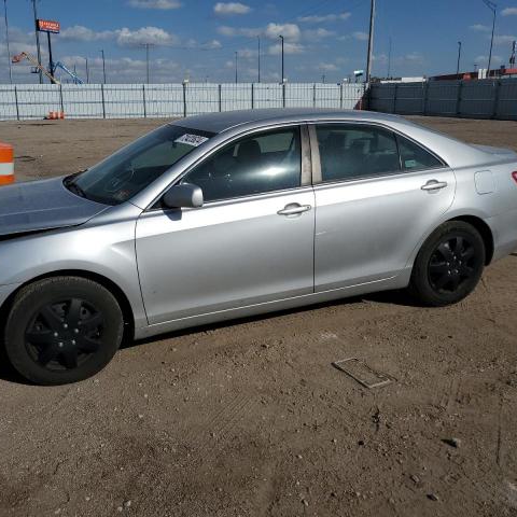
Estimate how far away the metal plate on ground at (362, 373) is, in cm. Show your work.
Endpoints: (331, 364), (393, 380)
Real size ≈ 40.9 cm
Size in the image = √((393 - 331)² + (380 - 364)²) = 64 px
Focal length ≈ 580 px
Depth = focal length × real size / size in the image = 580 × 40.9 / 64 = 370.7 cm
